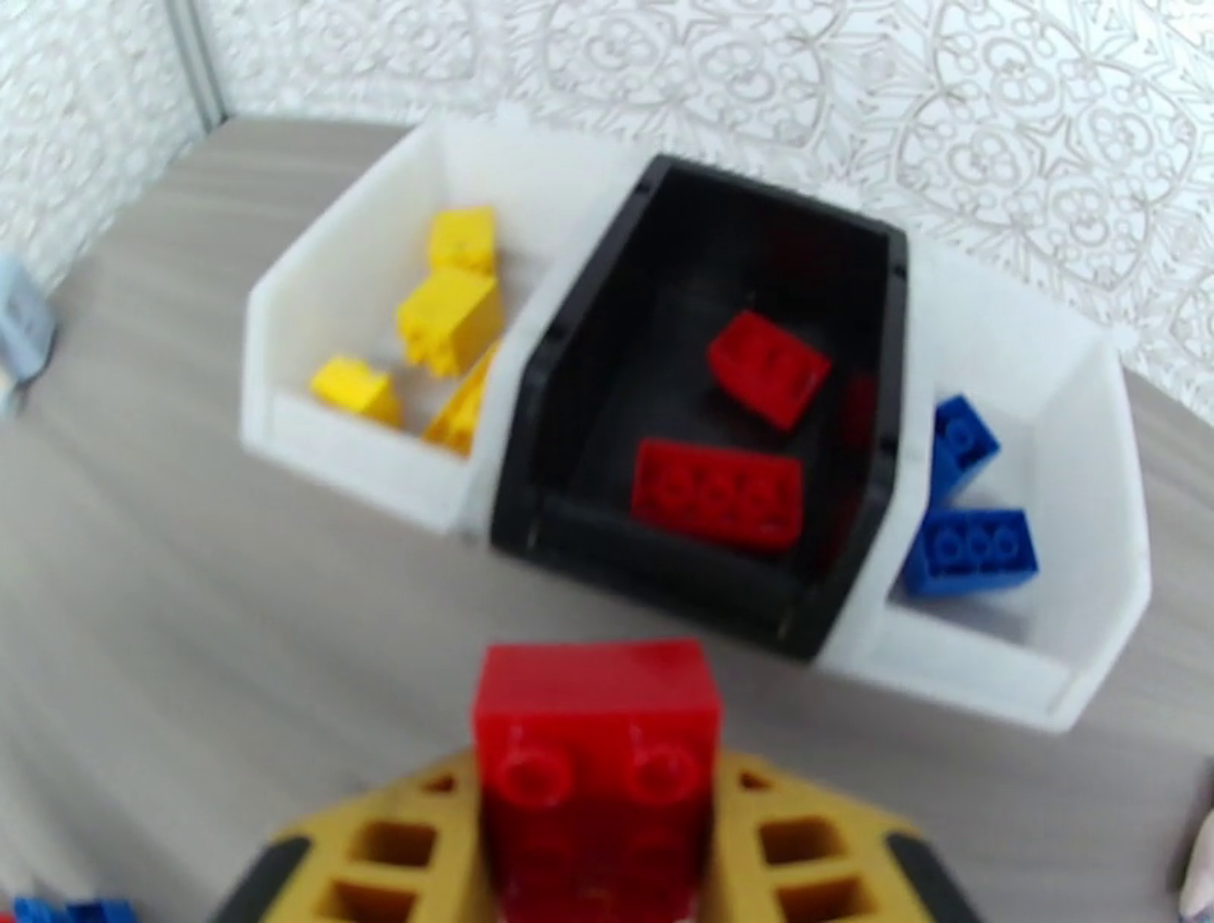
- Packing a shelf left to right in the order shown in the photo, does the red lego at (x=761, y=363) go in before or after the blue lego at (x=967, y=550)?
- before
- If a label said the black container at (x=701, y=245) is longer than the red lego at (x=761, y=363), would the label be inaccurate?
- no
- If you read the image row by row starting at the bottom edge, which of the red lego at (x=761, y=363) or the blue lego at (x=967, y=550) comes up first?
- the blue lego
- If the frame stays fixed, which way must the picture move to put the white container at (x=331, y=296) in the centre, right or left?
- right
